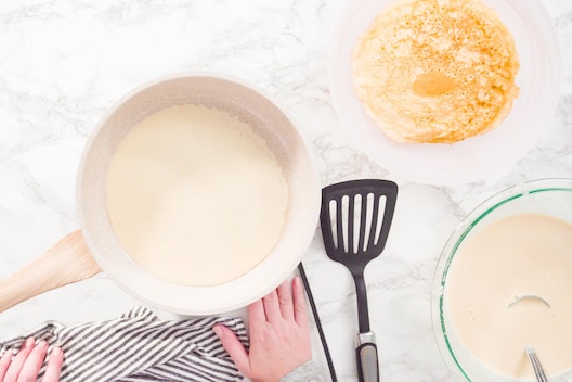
1. Estimate the true distance between the cream colored saucepan at (105, 243) and the surface at (476, 194). Measure in cm.
around 47.5 cm
2. From the camera, how far is the surface at (476, 194)? Measure in cm.
around 123.2 cm
3. At what distance from the camera does the wooden pan handle at (17, 289) appear? Measure in cm.
around 105.7 cm
4. Give me the depth of the cream colored saucepan. Measure in cm.
around 107.3 cm
5. Any idea how far the wooden pan handle at (17, 289) is from the slotted spatula head at (356, 220)? Measure in cm.
around 42.3 cm
6. what is distance between the surface at (391, 297) and the surface at (339, 213)
Measure in cm.
around 13.8 cm
7. So how far away from us is the slotted spatula head in this picture? Measure in cm.
around 121.6 cm
